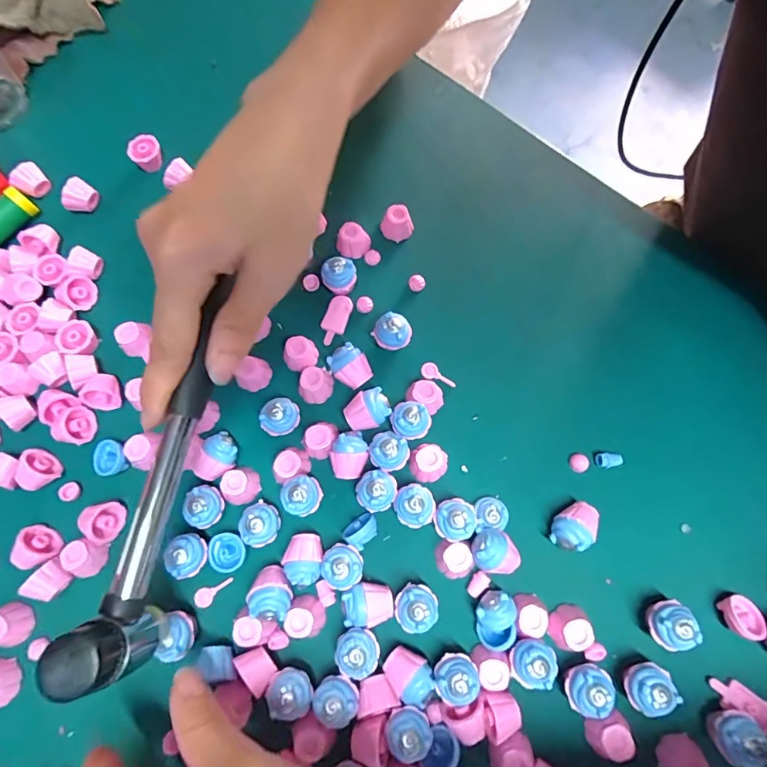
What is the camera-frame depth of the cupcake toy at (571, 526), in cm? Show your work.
Edges: (549, 528), (599, 527)
True size parallel to the image plane ≈ 2.5 cm
Apparent size = √((599 - 549)² + (528 - 527)²) = 50 px
Focal length ≈ 470 px
Distance = focal length · true size / apparent size = 470 · 2.5 / 50 = 23.5 cm
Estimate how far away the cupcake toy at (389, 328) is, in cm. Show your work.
Edges: (371, 333), (412, 333)
True size parallel to the image plane ≈ 2.4 cm
Apparent size = 412 - 371 = 41 px
Distance = focal length · true size / apparent size = 470 · 2.4 / 41 = 27.5 cm
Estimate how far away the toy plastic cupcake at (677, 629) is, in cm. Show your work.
Edges: (647, 626), (699, 626)
True size parallel to the image plane ≈ 2.5 cm
Apparent size = 699 - 647 = 52 px
Distance = focal length · true size / apparent size = 470 · 2.5 / 52 = 22.6 cm
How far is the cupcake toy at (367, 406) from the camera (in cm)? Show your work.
Edges: (343, 409), (391, 409)
True size parallel to the image plane ≈ 2.6 cm
Apparent size = 391 - 343 = 48 px
Distance = focal length · true size / apparent size = 470 · 2.6 / 48 = 25.5 cm
